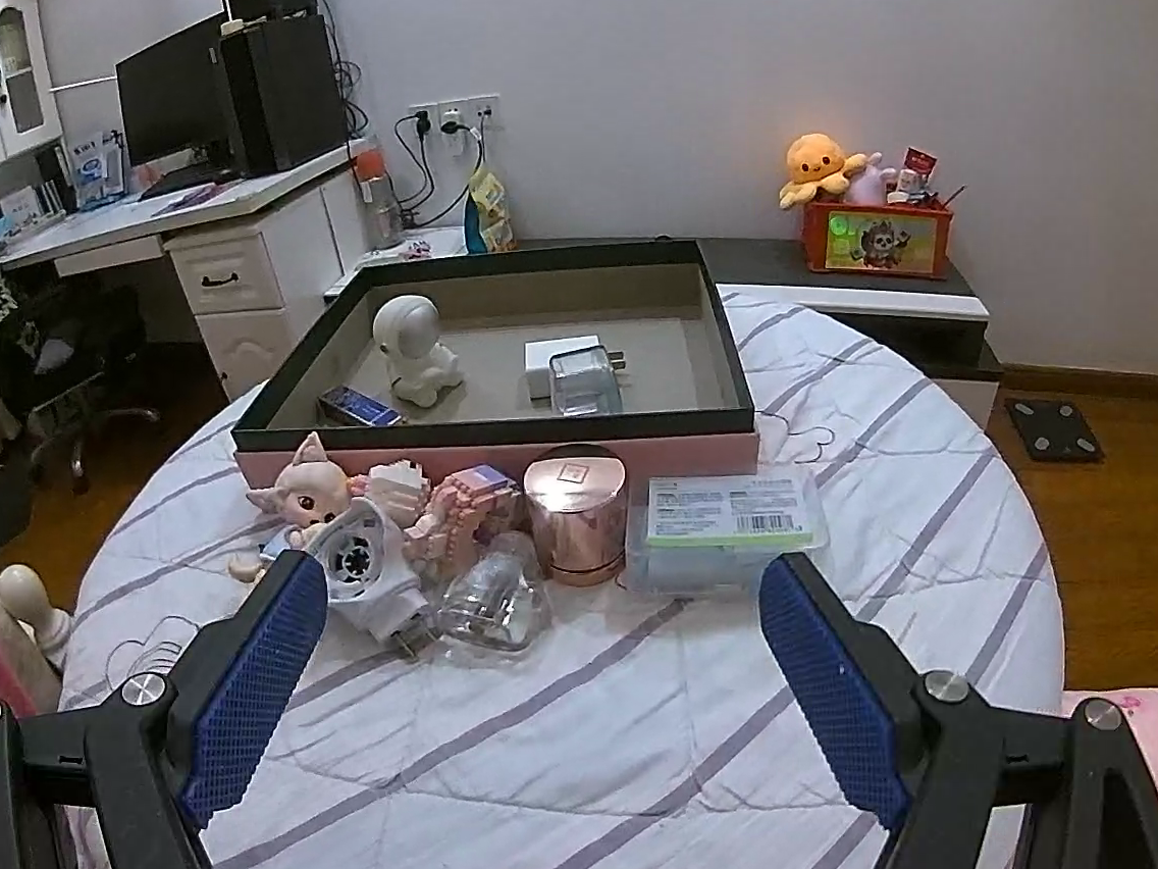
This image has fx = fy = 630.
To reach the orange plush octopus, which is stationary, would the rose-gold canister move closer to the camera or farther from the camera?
farther
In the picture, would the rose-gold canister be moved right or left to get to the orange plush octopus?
right
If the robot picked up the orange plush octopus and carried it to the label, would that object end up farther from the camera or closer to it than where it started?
closer
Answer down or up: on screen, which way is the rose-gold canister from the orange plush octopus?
down
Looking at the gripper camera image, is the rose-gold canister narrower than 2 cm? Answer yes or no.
no
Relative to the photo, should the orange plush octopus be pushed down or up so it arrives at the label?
down
